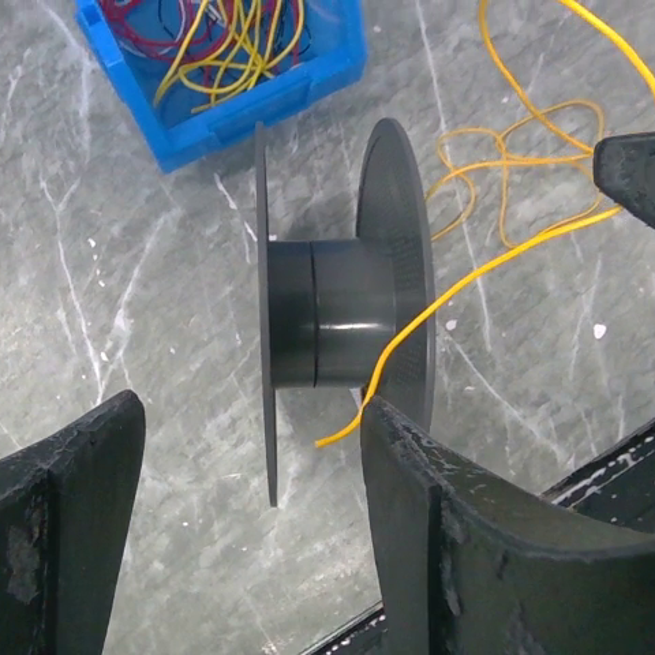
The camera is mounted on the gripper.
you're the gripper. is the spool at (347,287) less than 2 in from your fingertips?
No.

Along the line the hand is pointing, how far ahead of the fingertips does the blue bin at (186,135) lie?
251 mm.

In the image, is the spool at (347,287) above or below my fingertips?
Above.

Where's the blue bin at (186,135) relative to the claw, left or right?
Left.

